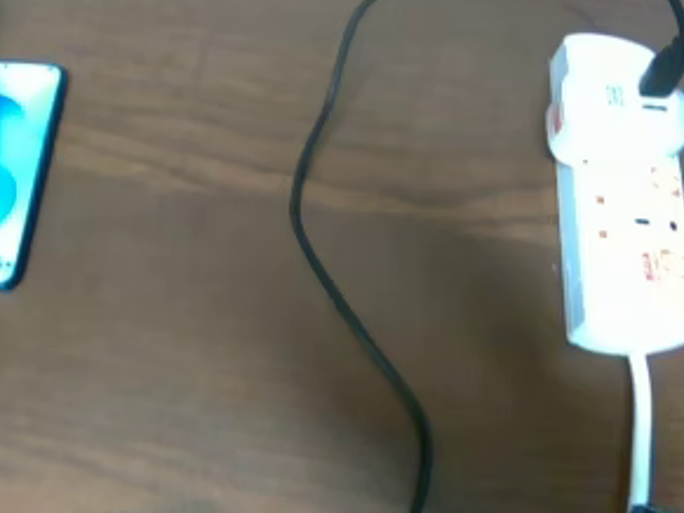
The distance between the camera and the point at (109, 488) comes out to 35.2 cm.
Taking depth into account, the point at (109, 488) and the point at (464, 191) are 26.5 cm apart.
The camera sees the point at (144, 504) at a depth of 35.1 cm.
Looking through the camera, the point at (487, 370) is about 41.8 cm away.
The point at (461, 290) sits 44.0 cm from the camera.
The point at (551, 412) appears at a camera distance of 41.3 cm.
